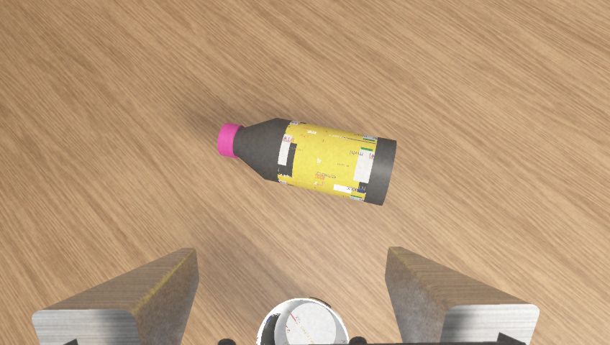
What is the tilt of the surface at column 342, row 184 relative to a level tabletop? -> About 51°
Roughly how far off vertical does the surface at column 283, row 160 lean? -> About 59°
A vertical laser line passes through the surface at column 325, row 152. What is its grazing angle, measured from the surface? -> About 88°
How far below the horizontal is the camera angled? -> About 74°
